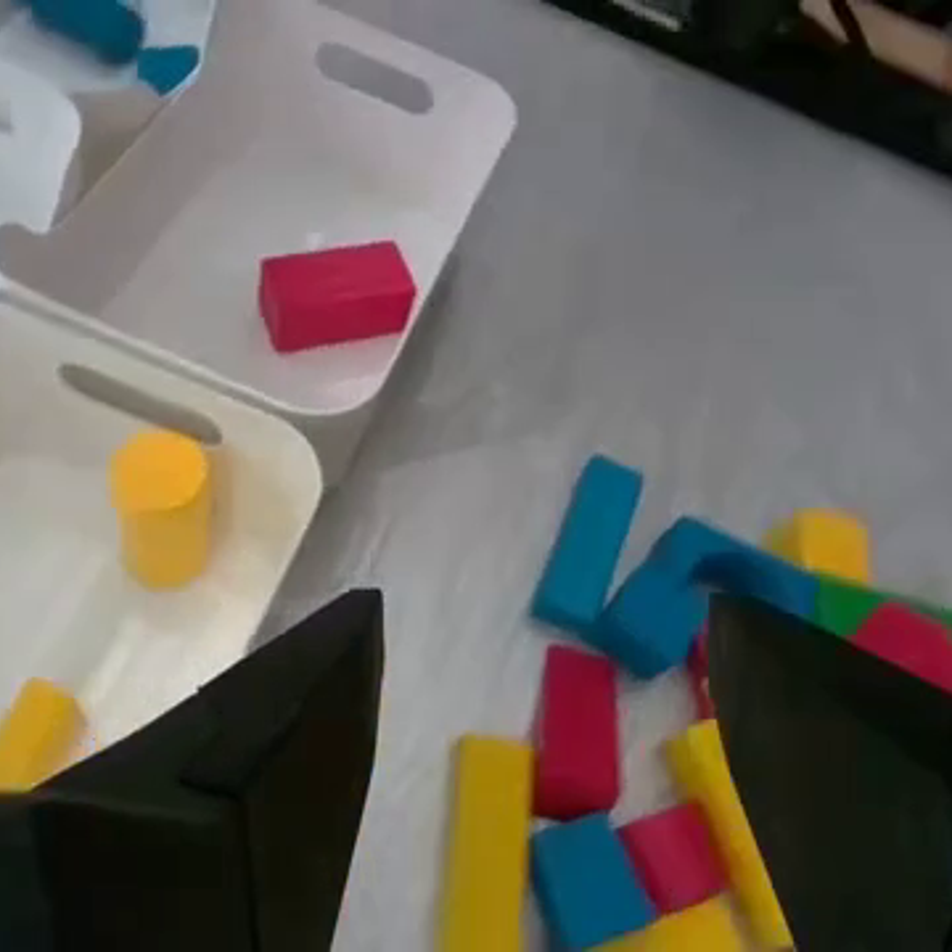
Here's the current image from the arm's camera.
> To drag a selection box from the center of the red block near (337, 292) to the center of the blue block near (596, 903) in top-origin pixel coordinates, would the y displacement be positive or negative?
Positive
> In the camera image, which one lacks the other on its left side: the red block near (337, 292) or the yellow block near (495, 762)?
The red block
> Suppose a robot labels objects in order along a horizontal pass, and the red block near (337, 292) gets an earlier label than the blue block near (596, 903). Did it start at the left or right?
Left
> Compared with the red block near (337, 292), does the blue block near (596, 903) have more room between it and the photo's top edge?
Yes
